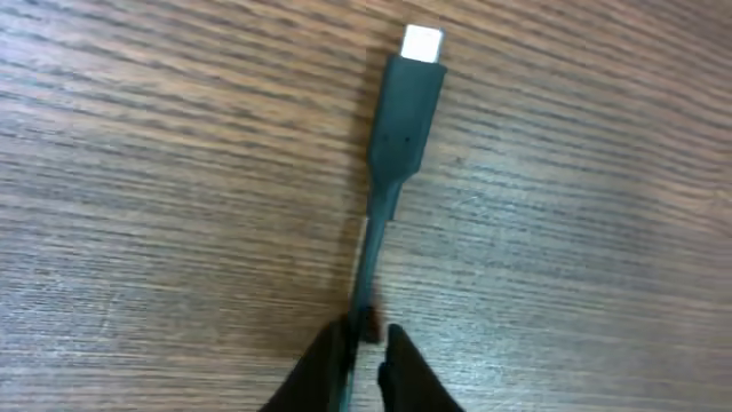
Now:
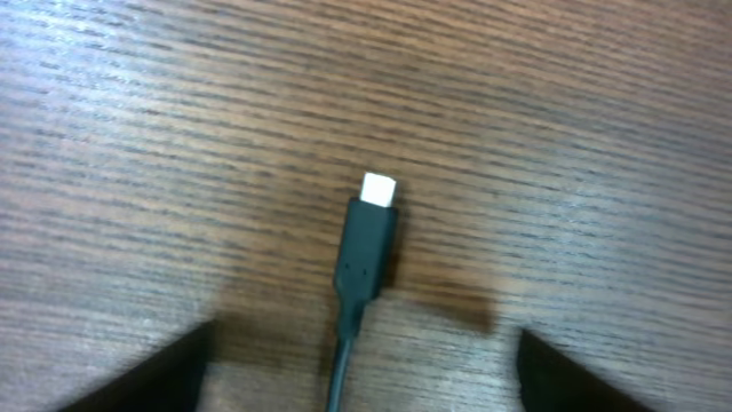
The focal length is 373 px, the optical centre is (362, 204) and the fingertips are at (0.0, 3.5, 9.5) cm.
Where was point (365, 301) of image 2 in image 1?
[406, 173]
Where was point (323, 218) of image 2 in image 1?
[352, 83]
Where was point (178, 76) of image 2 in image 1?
out of view
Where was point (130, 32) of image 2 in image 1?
out of view
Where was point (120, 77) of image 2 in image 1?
out of view
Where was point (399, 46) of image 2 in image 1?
out of view
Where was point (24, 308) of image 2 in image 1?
out of view
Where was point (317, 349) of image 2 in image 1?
[338, 243]
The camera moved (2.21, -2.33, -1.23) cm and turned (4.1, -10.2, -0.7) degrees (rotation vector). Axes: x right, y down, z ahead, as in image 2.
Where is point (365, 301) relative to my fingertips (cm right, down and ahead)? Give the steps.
Same point in image 1: (406, 173)
Lens distortion: small
Corrected for the turn = (406, 173) rotated by (-4.1, 10.2, 0.7) degrees = (476, 200)
Shift in x = 476 − 365 = 111 px
Pixels from centre = 476 − 362 = 114 px
Depth = (focal length × move right − pixels from centre × move ahead) / shift = (373 × 2.21 − 114 × (-1.23)) / 111 = (824.33 − (-140.22)) / 111 = 964.55 / 111 = 8.7 cm
Right of the camera = (x − centre x) × depth / focal length = (365 − 362) × 8.7 / 373 = 0.1 cm
Down from the camera = (y − centre y) × depth / focal length = (301 − 204) × 8.7 / 373 = 2.3 cm
From the fingertips = (right, down, depth) − fingertips = (0.1, 2.3, 8.7) − (0.0, 3.5, 9.5) = (0.1, -1.2, -0.8) cm
Between the fingers? maybe
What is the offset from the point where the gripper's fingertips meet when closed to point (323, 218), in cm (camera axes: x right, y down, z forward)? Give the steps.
Same point in image 1: (352, 83)
Lens distortion: small
Corrected for the turn = (352, 83) rotated by (-4.1, 10.2, 0.7) degrees = (420, 111)
Shift in y = 111 − 218 = -107 px
Pixels from centre = 111 − 204 = -93 px
Depth = (focal length × move down − pixels from centre × move ahead) / shift = (373 × (-2.33) − (-93) × (-1.23)) / (-107) = (-869.09 − 114.39) / (-107) = -983.48 / (-107) = 9.2 cm
Right of the camera = (x − centre x) × depth / focal length = (323 − 362) × 9.2 / 373 = -1.0 cm
Down from the camera = (y − centre y) × depth / focal length = (218 − 204) × 9.2 / 373 = 0.3 cm
From the fingertips = (right, down, depth) − fingertips = (-1.0, 0.3, 9.2) − (0.0, 3.5, 9.5) = (-1.0, -3.2, -0.3) cm
Between the fingers? no
